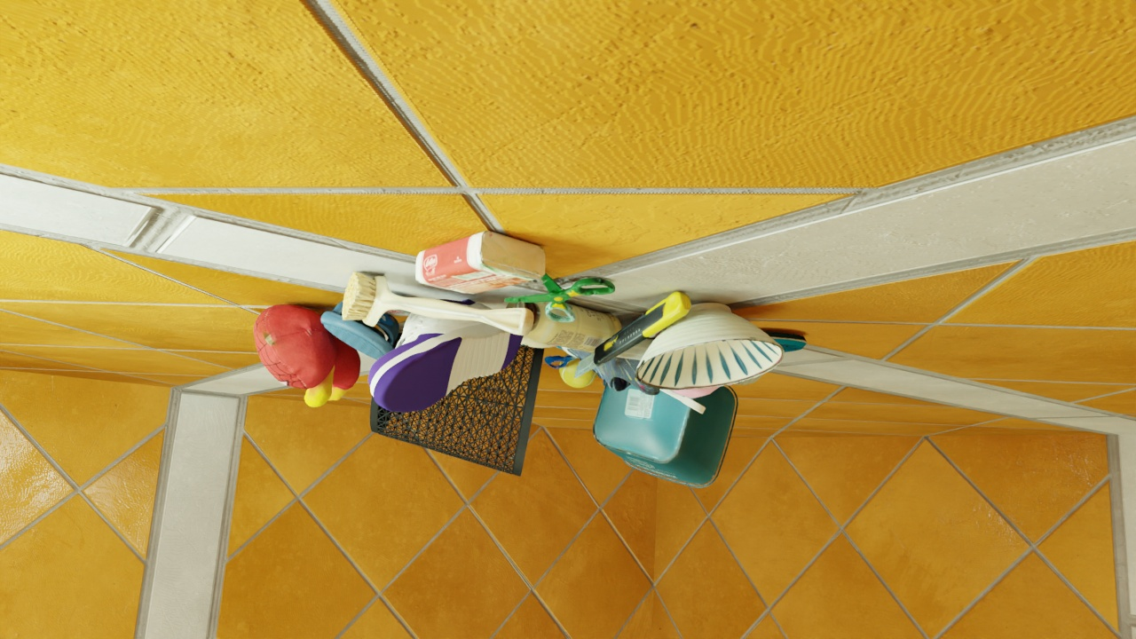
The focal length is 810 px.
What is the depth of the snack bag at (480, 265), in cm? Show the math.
Edges: (415, 276), (543, 250)
Actual size parallel to the image plane ≈ 12.7 cm
Size in the image = √((543 - 415)² + (276 - 250)²) = 131 px
Depth = focal length × actual size / size in the image = 810 × 12.7 / 131 = 78.5 cm
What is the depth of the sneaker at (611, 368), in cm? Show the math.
Edges: (561, 347), (646, 349)
Actual size parallel to the image plane ≈ 11.8 cm
Size in the image = √((646 - 561)² + (349 - 347)²) = 85 px
Depth = focal length × actual size / size in the image = 810 × 11.8 / 85 = 112.4 cm
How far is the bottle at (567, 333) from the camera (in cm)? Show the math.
Edges: (534, 322), (621, 328)
Actual size parallel to the image plane ≈ 10.8 cm
Size in the image = √((621 - 534)² + (328 - 322)²) = 87 px
Depth = focal length × actual size / size in the image = 810 × 10.8 / 87 = 100.6 cm
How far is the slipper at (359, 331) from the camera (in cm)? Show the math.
Edges: (322, 314), (393, 347)
Actual size parallel to the image plane ≈ 10.5 cm
Size in the image = √((393 - 322)² + (347 - 314)²) = 78 px
Depth = focal length × actual size / size in the image = 810 × 10.5 / 78 = 109.0 cm
